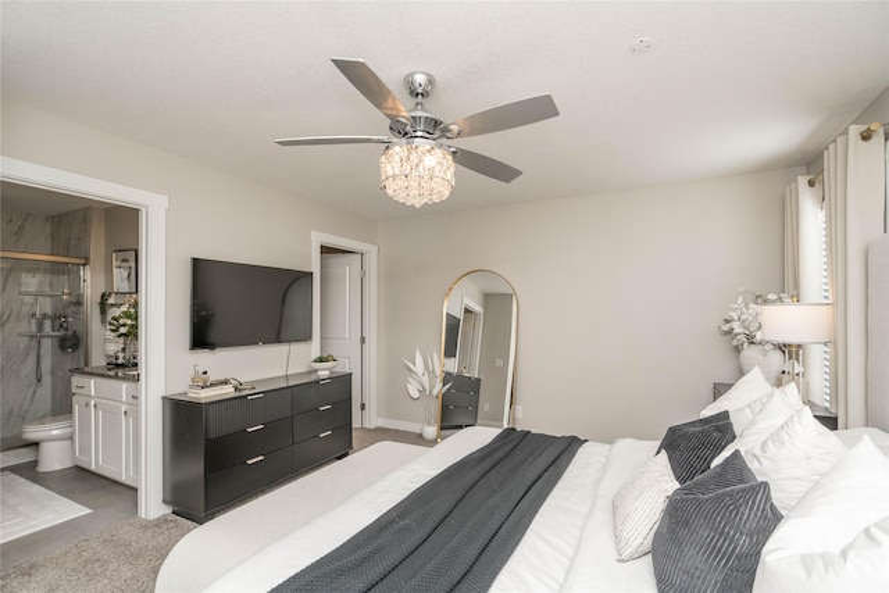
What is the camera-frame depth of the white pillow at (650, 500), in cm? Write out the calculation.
Edge pixels: (665, 451), (616, 559)
Actual size across the line of sight ≈ 39.5 cm
Apparent size = √((665 − 616)² + (559 − 451)²) = 119 px
Focal length ≈ 420 px
Depth = focal length × actual size ÷ apparent size = 420 × 39.5 ÷ 119 = 139.4 cm
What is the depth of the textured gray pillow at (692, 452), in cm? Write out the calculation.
Edge pixels: (657, 453), (728, 412)
Actual size across the line of sight ≈ 33.5 cm
Apparent size = √((728 − 657)² + (453 − 412)²) = 82 px
Depth = focal length × actual size ÷ apparent size = 420 × 33.5 ÷ 82 = 171.6 cm
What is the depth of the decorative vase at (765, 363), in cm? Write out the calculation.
Edge pixels: (738, 353), (781, 368)
Actual size across the line of sight ≈ 31.8 cm
Apparent size = √((781 − 738)² + (368 − 353)²) = 46 px
Depth = focal length × actual size ÷ apparent size = 420 × 31.8 ÷ 46 = 290.3 cm
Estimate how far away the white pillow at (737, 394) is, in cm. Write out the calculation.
Edge pixels: (699, 416), (759, 366)
Actual size across the line of sight ≈ 39.7 cm
Apparent size = √((759 − 699)² + (416 − 366)²) = 78 px
Depth = focal length × actual size ÷ apparent size = 420 × 39.7 ÷ 78 = 213.8 cm
